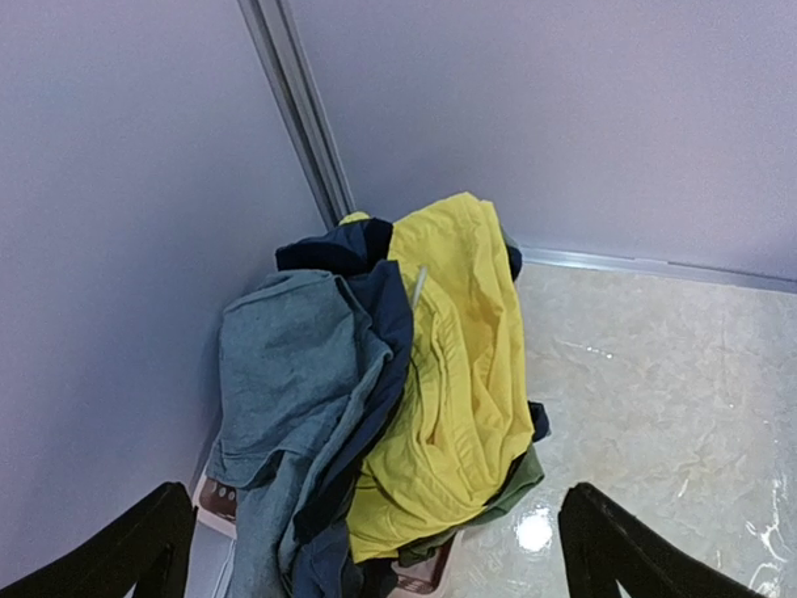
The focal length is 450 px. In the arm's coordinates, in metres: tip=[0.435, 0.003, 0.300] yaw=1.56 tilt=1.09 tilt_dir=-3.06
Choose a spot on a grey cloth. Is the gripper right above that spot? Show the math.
Grey cloth: pixel (303, 357)
Going straight down, the gripper lands at: (434, 556)
Gap right in the image ≈ -0.075 m
Gap up in the image ≈ 0.125 m
Image right, in the arm's axes = (cos(yaw), sin(yaw)) = (cos(1.56), sin(1.56)) = (0.011, 1.000)
Image up, in the arm's axes = (-sin(yaw), cos(yaw)) = (-1.000, 0.011)
Move = gap right × image right + gap up × image up = -0.075 × (0.011, 1.000) + 0.125 × (-1.000, 0.011) = (-0.126, -0.074) m
Target = tip + move = (0.435, 0.003) + (-0.126, -0.074) = (0.309, -0.071) m
Length of the move = √((-0.126)² + (-0.074)²) = 0.146 m
Lined up (within 0.02 m)? 0.146 ≥ 0.02, so no
